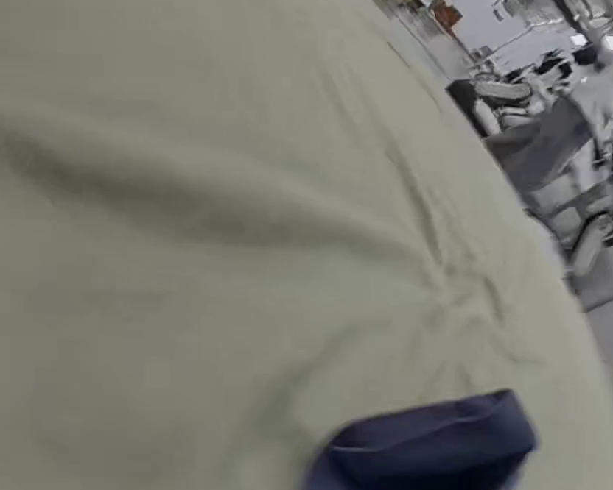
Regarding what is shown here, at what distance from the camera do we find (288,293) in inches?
6.43

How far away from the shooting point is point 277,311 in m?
0.153

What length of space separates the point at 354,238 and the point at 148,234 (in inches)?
4.51

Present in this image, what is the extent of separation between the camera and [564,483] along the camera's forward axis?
0.874ft

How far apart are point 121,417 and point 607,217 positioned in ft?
9.845

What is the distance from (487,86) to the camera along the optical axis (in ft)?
11.777

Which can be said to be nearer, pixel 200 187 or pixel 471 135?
pixel 200 187

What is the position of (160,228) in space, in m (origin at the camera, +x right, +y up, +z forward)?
(-0.049, 0.007, 0.138)

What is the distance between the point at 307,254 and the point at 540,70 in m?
4.093

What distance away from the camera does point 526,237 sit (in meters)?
0.728

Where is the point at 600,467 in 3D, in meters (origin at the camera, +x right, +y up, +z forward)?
(0.380, -0.278, 0.393)

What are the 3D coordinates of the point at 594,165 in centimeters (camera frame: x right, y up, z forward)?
(202.2, 71.9, 257.9)

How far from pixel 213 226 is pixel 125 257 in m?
0.040

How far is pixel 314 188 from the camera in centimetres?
21.8

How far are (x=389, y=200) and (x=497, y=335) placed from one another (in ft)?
0.466

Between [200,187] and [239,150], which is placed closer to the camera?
[200,187]

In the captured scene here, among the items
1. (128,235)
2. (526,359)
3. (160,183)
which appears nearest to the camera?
(128,235)

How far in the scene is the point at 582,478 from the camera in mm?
313

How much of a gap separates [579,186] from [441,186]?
385.3 cm

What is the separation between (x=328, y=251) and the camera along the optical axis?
197mm

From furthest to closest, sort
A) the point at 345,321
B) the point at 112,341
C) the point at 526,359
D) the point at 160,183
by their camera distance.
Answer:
the point at 526,359 > the point at 345,321 > the point at 160,183 > the point at 112,341

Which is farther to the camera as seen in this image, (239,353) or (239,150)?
(239,150)

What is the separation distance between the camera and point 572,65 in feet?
10.342
